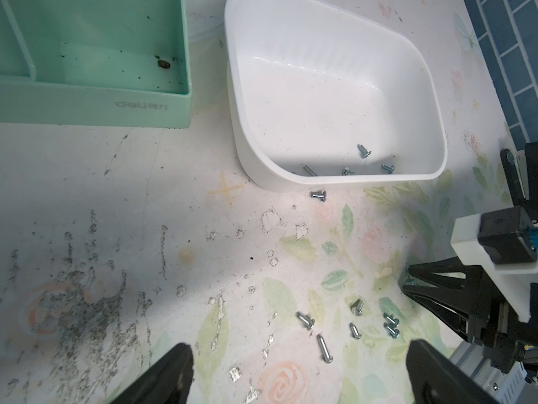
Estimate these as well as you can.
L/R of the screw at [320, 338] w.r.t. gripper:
right
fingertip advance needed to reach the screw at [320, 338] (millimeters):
88
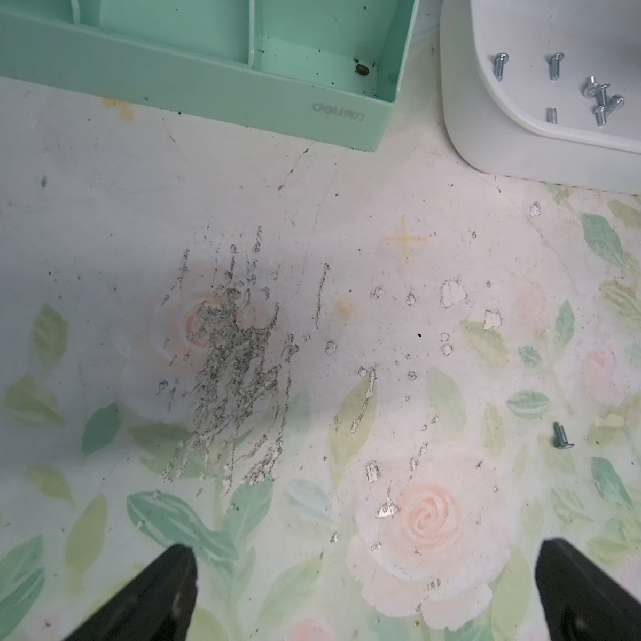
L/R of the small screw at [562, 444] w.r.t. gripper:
right
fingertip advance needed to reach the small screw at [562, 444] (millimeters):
141
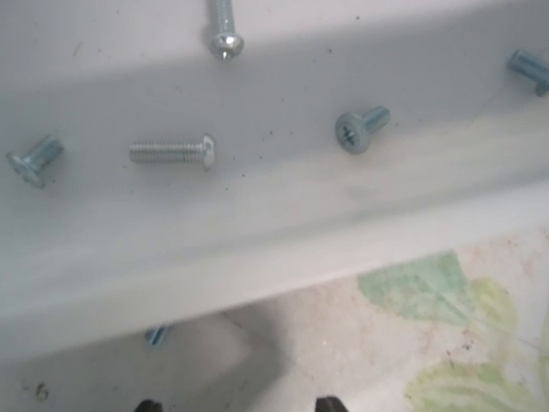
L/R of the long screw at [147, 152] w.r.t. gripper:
left
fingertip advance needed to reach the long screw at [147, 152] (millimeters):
32
